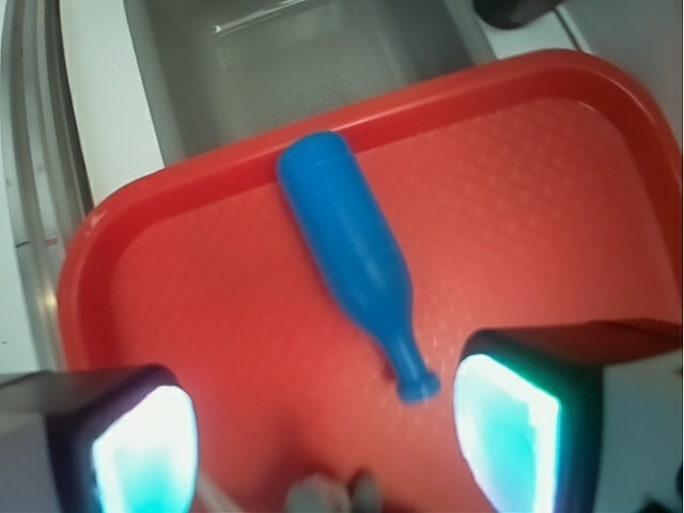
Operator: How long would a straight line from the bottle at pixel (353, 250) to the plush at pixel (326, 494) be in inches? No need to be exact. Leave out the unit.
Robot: 3
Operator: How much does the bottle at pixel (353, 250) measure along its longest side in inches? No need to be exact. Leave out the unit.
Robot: 4
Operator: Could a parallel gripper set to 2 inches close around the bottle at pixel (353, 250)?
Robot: yep
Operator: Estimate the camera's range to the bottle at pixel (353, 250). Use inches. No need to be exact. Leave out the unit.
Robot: 5
